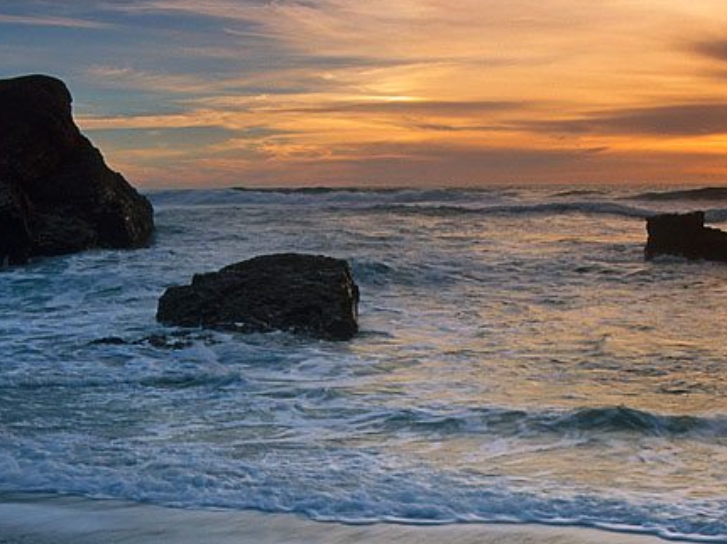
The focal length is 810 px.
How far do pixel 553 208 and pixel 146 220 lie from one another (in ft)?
63.0

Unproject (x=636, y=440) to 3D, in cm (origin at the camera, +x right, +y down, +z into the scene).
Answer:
(148, 91, 421)

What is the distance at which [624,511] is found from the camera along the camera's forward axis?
3.19 metres

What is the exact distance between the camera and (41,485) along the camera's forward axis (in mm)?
3730

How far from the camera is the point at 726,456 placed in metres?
3.89

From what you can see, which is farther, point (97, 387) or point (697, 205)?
point (697, 205)

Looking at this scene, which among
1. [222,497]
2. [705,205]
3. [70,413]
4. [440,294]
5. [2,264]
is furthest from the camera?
[705,205]

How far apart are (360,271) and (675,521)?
9.42 meters

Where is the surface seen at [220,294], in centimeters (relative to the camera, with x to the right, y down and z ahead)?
(-139, 24, 815)

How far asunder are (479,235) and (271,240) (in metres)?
5.08

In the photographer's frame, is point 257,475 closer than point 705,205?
Yes

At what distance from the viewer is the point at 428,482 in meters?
3.64

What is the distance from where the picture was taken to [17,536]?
3.11 meters

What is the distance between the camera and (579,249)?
16.3 meters

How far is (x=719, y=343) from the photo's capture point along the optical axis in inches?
265

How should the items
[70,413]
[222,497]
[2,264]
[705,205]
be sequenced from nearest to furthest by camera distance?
[222,497] → [70,413] → [2,264] → [705,205]

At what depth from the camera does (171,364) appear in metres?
6.42

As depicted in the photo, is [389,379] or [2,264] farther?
[2,264]

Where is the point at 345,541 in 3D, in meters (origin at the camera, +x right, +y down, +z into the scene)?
(-0.06, 1.02, 3.01)

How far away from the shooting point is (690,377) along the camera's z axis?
553cm

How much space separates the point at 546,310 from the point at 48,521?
668cm

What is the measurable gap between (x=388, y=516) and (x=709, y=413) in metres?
2.37

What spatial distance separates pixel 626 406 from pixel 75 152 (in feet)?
41.4
